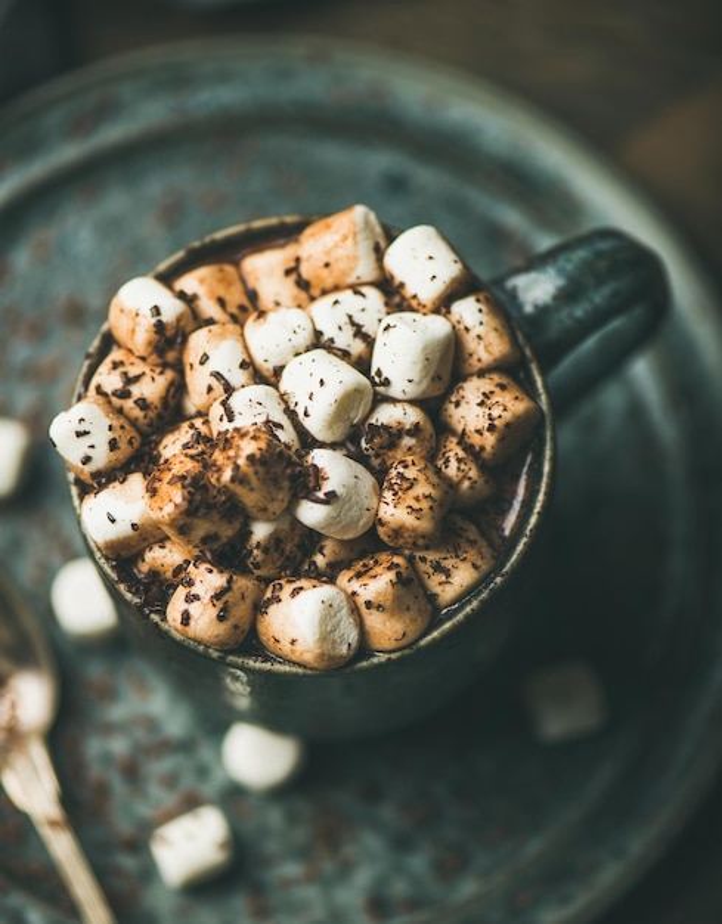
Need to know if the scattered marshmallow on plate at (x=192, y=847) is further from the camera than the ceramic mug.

Yes.

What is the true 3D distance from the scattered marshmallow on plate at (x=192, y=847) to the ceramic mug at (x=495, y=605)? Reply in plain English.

About 3.7 inches apart.

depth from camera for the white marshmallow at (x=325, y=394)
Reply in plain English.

That's 10.9 inches.

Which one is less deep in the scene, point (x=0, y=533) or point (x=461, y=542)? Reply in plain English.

The nearer one is point (x=461, y=542).

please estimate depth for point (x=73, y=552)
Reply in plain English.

Its depth is about 14.4 inches.

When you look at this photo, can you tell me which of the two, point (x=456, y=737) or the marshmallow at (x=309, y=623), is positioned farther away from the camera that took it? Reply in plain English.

I'd go with point (x=456, y=737).

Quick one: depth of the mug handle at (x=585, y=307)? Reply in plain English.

Looks like 12.1 inches.

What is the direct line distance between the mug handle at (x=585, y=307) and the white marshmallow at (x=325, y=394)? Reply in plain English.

Close to 2.3 inches.

